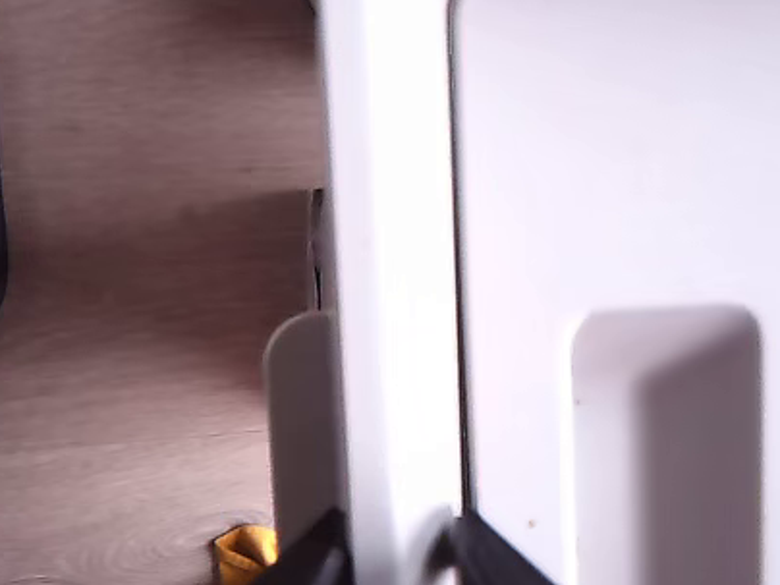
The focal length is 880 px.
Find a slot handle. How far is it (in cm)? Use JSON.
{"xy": [665, 466], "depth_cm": 14.1}
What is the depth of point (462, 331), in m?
0.13
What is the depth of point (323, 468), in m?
0.14
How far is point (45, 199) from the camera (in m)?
0.73
